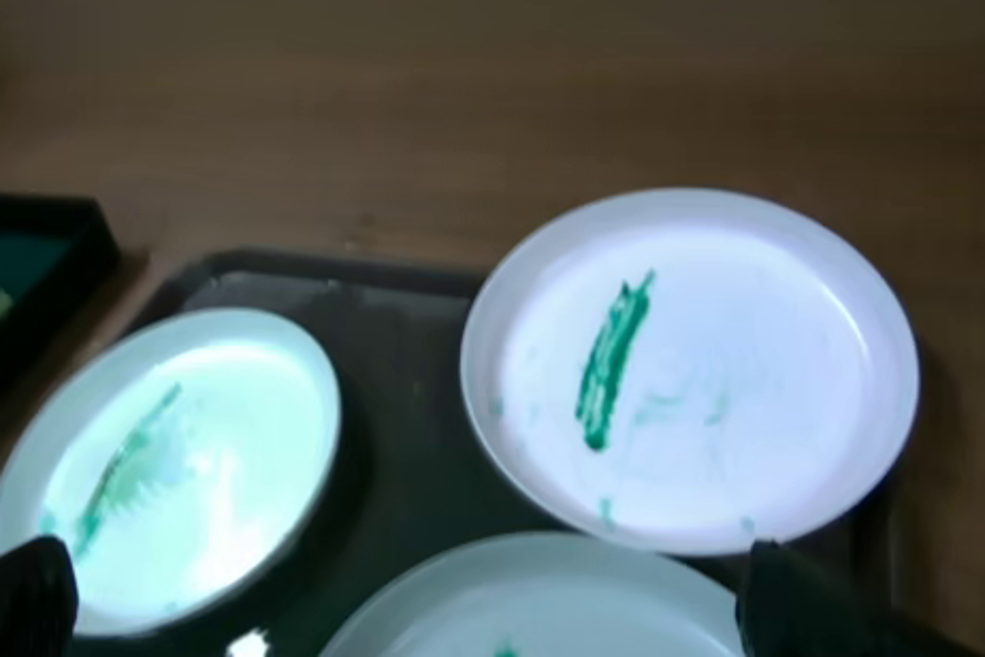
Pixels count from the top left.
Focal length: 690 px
narrower than 300 millimeters, the smeared plate at (696, 427)? -> Yes
ok so the tray at (382, 310) and the smeared plate at (696, 427), which one is further away from the camera in this shot -> The tray
How far do you reckon the tray at (382, 310) is from the smeared plate at (696, 427)? -> 183 millimeters
